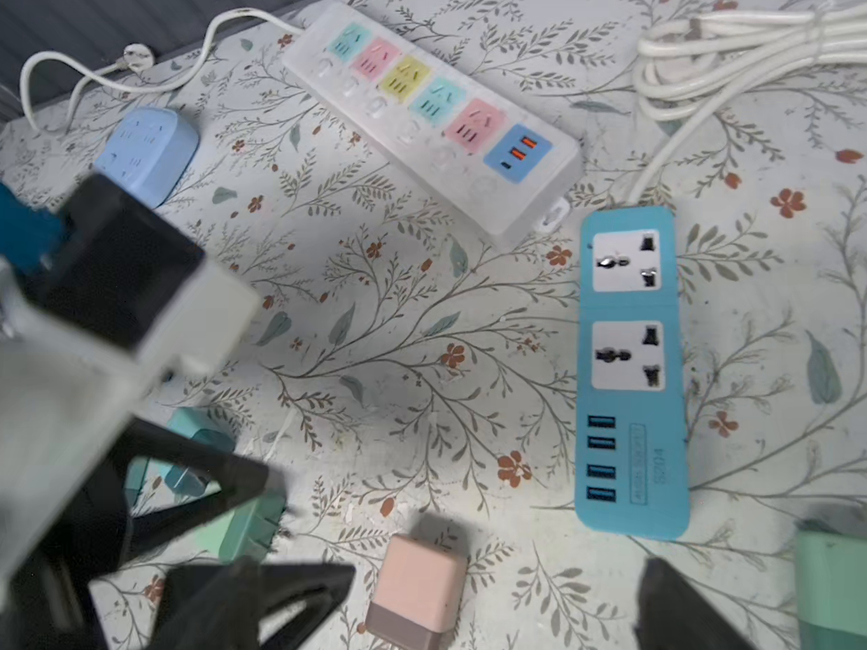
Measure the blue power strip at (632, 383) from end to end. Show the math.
Physical size ≈ 15.7 cm
Endpoints: (632, 208), (632, 534)
Size in pixels = 534 - 208 = 326 px
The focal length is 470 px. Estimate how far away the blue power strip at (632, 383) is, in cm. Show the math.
Distance from the camera = focal length × physical size / size in pixels = 470 × 15.7 / 326 = 22.6 cm
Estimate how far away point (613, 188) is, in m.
0.305
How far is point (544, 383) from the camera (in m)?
0.277
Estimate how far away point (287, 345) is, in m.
0.354
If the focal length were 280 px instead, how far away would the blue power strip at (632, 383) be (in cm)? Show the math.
Distance from the camera = focal length × physical size / size in pixels = 280 × 15.7 / 326 = 13.5 cm
